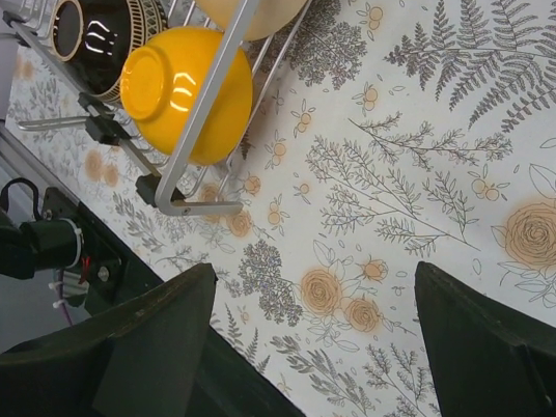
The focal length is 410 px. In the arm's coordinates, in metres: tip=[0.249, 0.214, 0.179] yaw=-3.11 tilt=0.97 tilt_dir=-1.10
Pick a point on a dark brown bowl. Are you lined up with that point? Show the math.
Dark brown bowl: at (108, 18)
Going straight down, the gripper lands at: (441, 241)
Offset right in the picture ≈ -0.243 m
Offset up in the picture ≈ 0.180 m
Picture right, in the arm's axes = (cos(yaw), sin(yaw)) = (cos(-3.11), sin(-3.11)) = (-1.000, -0.032)
Picture up, in the arm's axes = (-sin(yaw), cos(yaw)) = (0.032, -1.000)
Move = offset right * picture right + offset up * picture up = -0.243 * (-1.000, -0.032) + 0.180 * (0.032, -1.000) = (0.249, -0.172) m
Goal = tip + move = (0.249, 0.214) + (0.249, -0.172) = (0.498, 0.042) m
Distance to move = sqrt(0.249^2 + (-0.172)^2) = 0.303 m
Lined up (within 0.02 m)? 0.303 >= 0.02, so no
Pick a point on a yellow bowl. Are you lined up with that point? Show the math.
Yellow bowl: at (164, 74)
Going straight down, the gripper lands at: (441, 241)
Offset right in the picture ≈ -0.160 m
Offset up in the picture ≈ 0.116 m
Picture right, in the arm's axes = (cos(yaw), sin(yaw)) = (cos(-3.11), sin(-3.11)) = (-1.000, -0.032)
Picture up, in the arm's axes = (-sin(yaw), cos(yaw)) = (0.032, -1.000)
Move = offset right * picture right + offset up * picture up = -0.160 * (-1.000, -0.032) + 0.116 * (0.032, -1.000) = (0.164, -0.111) m
Goal = tip + move = (0.249, 0.214) + (0.164, -0.111) = (0.413, 0.103) m
Distance to move = sqrt(0.164^2 + (-0.111)^2) = 0.198 m
Lined up (within 0.02 m)? 0.198 >= 0.02, so no
